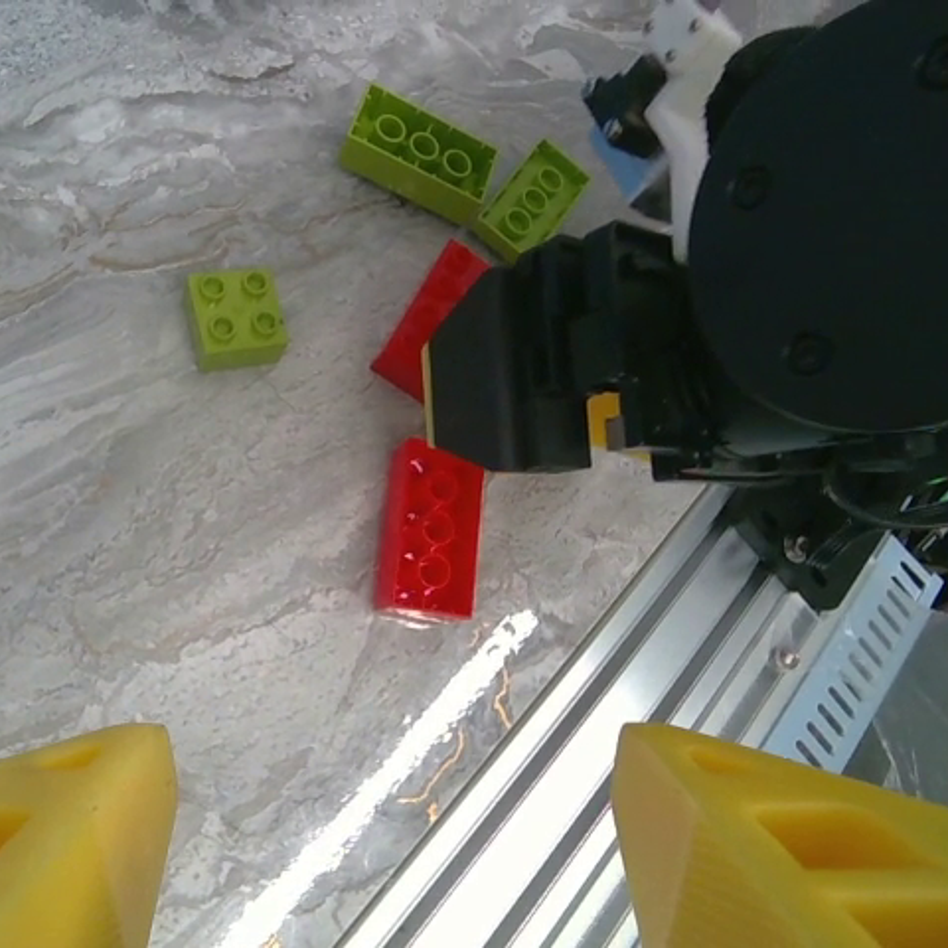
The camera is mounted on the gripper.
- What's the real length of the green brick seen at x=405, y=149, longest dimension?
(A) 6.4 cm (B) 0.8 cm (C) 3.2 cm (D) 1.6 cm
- (A)
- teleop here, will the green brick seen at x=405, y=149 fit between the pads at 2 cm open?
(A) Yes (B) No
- (B)
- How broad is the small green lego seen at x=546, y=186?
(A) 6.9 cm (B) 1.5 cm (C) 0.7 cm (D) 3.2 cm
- (D)
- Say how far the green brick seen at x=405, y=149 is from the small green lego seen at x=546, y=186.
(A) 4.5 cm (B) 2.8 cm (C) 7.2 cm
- (C)
